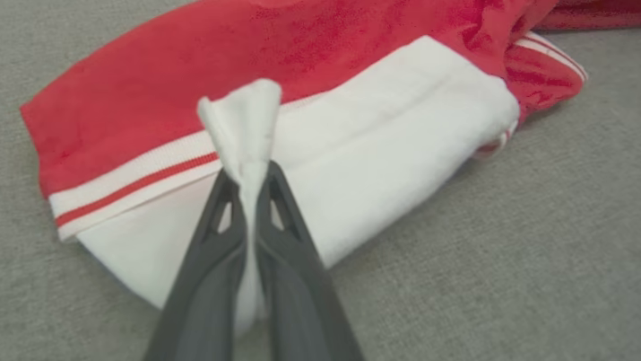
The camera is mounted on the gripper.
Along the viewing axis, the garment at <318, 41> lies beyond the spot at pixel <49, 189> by 40 mm.
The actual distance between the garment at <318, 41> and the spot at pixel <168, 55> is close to 61 mm.
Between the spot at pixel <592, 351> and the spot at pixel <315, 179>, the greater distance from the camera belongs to the spot at pixel <592, 351>.
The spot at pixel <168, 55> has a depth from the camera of 154 mm.
